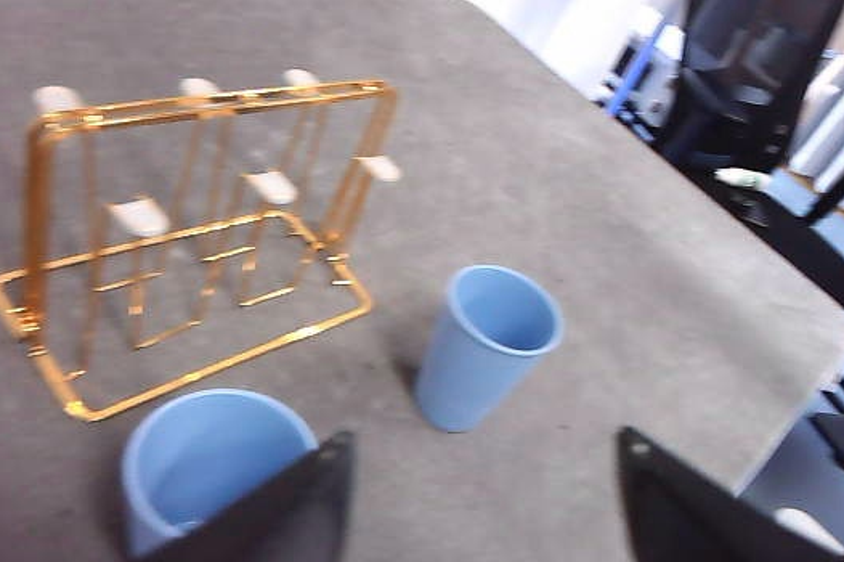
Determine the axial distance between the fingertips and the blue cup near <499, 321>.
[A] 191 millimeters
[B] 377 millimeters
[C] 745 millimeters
B
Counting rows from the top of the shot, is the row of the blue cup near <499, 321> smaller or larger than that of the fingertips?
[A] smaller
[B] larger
A
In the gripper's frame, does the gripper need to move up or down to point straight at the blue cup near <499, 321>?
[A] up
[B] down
B
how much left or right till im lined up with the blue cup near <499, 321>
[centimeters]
Right by 1.1 centimeters.
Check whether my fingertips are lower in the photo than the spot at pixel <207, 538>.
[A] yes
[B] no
B
